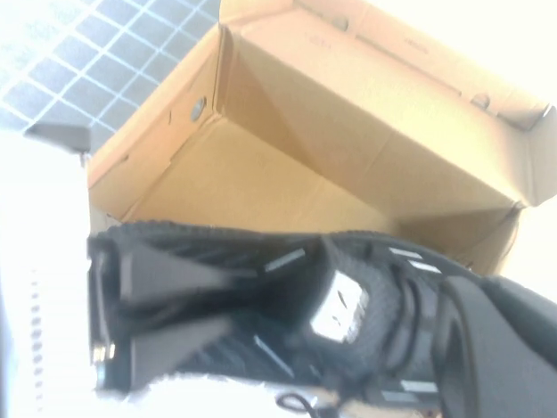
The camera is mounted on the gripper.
I want to know how far point (x=20, y=271) is from the camera.
16.2 centimetres
I want to know how far point (x=470, y=113) is from the camera.
59.6 centimetres
I want to know how far point (x=170, y=335) is from the camera.
20.7 centimetres
